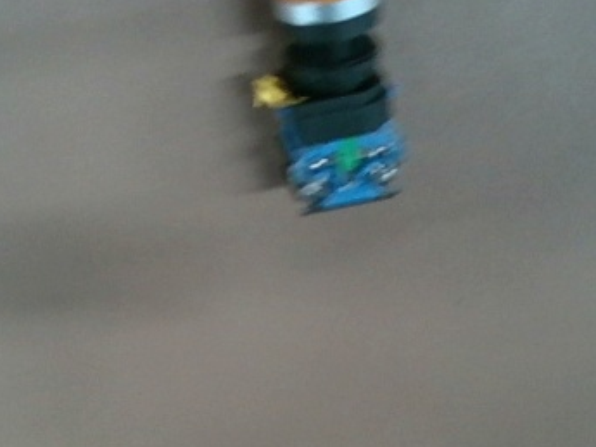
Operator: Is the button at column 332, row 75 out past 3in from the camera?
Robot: Yep.
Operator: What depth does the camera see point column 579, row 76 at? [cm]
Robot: About 24.9cm.
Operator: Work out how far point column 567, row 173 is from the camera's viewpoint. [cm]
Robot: Estimated at 26.9cm.
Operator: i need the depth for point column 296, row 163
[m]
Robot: Roughly 0.210m.
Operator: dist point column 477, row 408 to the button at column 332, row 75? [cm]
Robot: They're about 20.5cm apart.
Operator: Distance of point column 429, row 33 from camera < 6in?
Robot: Nope.
